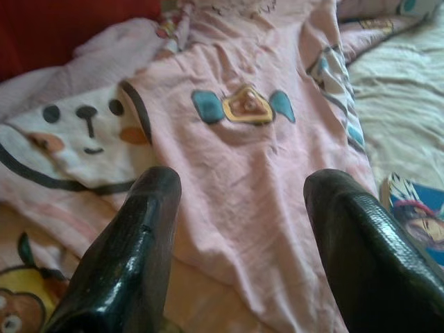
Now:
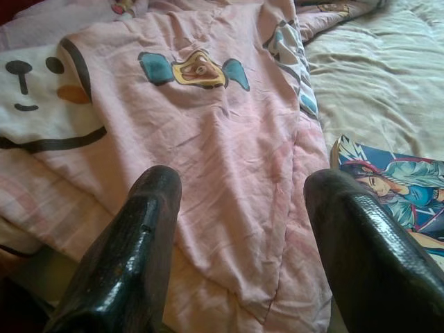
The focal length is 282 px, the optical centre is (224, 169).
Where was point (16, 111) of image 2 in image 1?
[85, 155]
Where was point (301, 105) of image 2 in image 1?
[349, 138]
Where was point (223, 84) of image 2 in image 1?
[271, 121]
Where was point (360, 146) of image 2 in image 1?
[411, 184]
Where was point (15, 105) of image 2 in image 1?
[84, 149]
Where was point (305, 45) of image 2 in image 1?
[348, 67]
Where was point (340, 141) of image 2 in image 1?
[391, 180]
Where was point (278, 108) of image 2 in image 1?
[326, 144]
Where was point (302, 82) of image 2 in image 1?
[348, 112]
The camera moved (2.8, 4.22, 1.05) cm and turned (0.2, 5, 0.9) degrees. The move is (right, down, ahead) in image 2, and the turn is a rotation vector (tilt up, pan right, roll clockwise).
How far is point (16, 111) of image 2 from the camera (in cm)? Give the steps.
In image 1: (85, 155)
Lens distortion: small
Without the rotation = (85, 155) rotated by (-0.2, -5, -0.9) degrees = (53, 158)
Shift in y = 158 - 111 = 47 px
Pixels from centre = 158 - 169 = -11 px
Depth = (focal length × move down - pixels from centre × move ahead) / shift = (282 × 4.22 - (-11) × 1.05) / 47 = (1190.04 - (-11.55)) / 47 = 1201.59 / 47 = 25.6 cm
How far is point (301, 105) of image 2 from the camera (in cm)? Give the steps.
In image 1: (349, 138)
Lens distortion: small
Without the rotation = (349, 138) rotated by (-0.2, -5, -0.9) degrees = (320, 138)
Shift in y = 138 - 105 = 33 px
Pixels from centre = 138 - 169 = -31 px
Depth = (focal length × move down - pixels from centre × move ahead) / shift = (282 × 4.22 - (-31) × 1.05) / 33 = (1190.04 - (-32.55)) / 33 = 1222.59 / 33 = 37.0 cm
